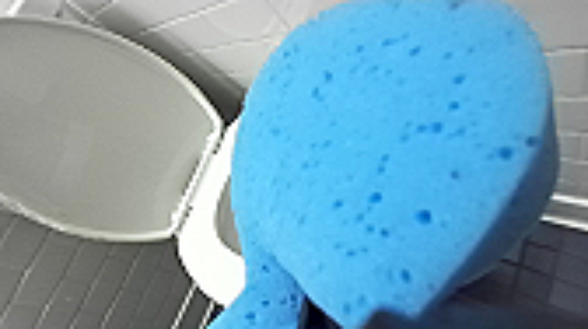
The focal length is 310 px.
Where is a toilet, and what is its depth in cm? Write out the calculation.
Pixel: (117, 141)
Opposite edges: (85, 235), (164, 59)
Apparent size = sqrt((164 - 85)^2 + (235 - 59)^2) = 193 px
Physical size: about 36.0 cm
Depth = focal length * physical size / apparent size = 310 * 36.0 / 193 = 57.8 cm
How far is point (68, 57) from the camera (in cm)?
52.0
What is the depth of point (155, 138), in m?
0.628
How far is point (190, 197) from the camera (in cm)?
64.5
